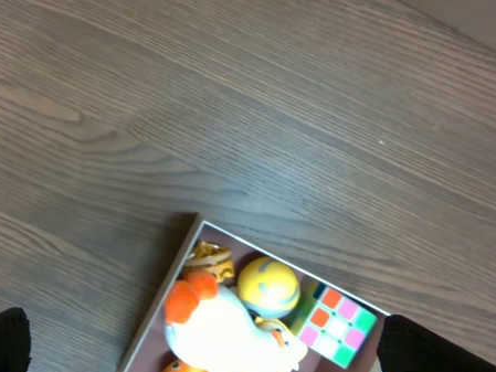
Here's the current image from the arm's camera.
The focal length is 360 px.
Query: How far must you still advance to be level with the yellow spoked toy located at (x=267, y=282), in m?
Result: Still 0.186 meters.
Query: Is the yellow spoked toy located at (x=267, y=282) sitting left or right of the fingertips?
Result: The yellow spoked toy located at (x=267, y=282)? right.
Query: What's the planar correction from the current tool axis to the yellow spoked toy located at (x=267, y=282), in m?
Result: It's 0.055 meters right and 0.135 meters down in the gripper's frame.
